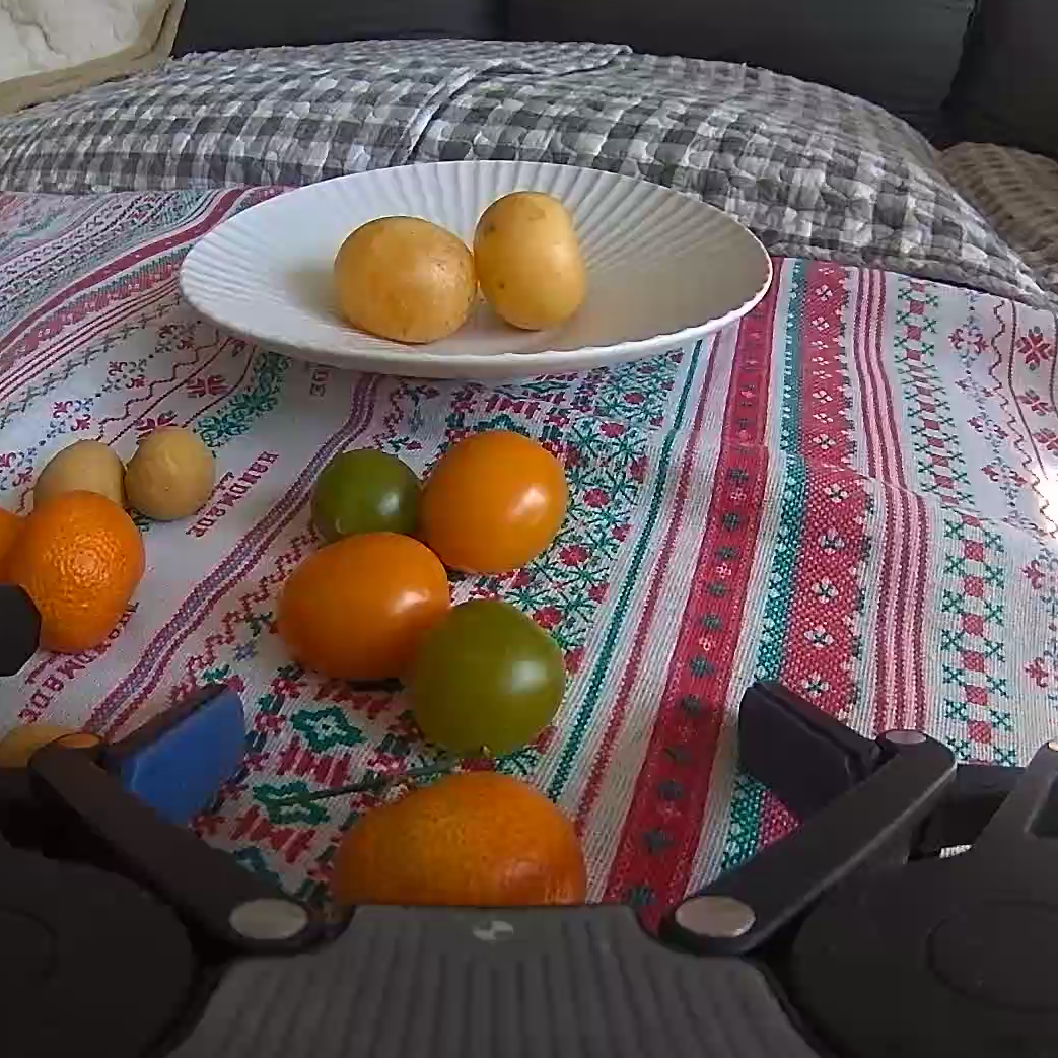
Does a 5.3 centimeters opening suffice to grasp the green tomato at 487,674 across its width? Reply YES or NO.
YES

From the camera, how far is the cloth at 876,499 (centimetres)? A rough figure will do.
18 centimeters

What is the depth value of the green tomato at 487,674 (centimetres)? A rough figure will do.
13 centimeters

